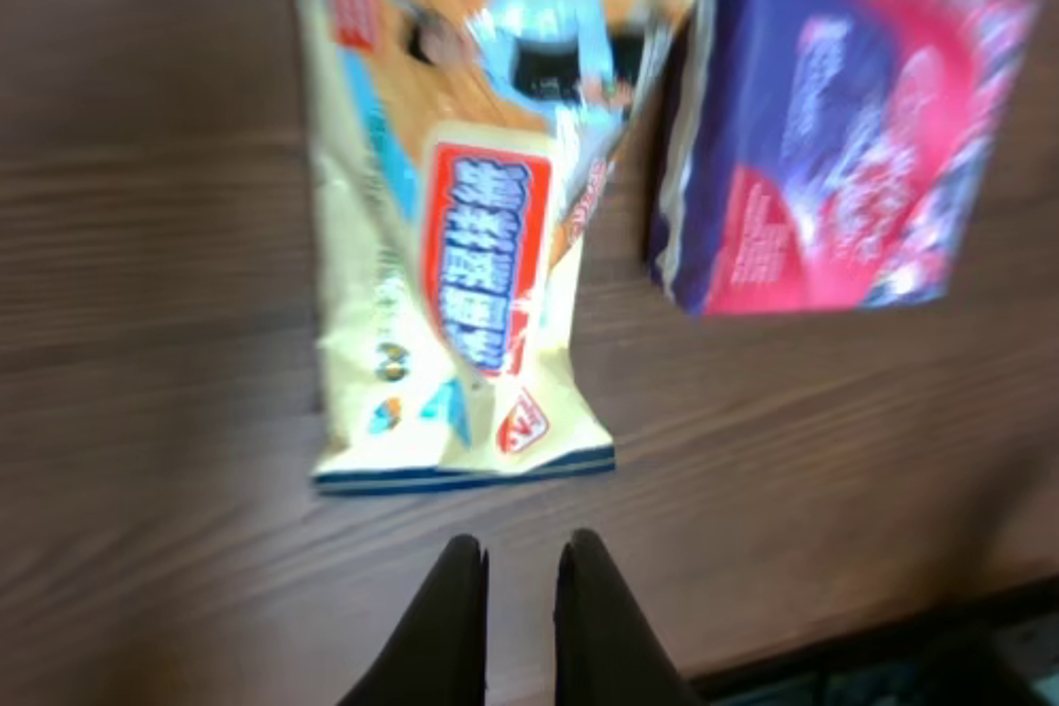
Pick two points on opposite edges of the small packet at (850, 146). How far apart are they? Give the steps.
True size ≈ 12.2 cm
Edge pixels: (666, 124), (983, 162)
Size in the image = √((983 − 666)² + (162 − 124)²) = 319 px
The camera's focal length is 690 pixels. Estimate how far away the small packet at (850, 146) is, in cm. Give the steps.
Depth = focal length × true size ÷ size in the image = 690 × 12.2 ÷ 319 = 26.4 cm
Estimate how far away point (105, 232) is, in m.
0.259
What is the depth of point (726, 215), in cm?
26.3
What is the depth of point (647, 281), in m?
0.318
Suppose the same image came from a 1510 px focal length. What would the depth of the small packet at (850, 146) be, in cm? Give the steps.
Depth = focal length × true size ÷ size in the image = 1510 × 12.2 ÷ 319 = 57.7 cm
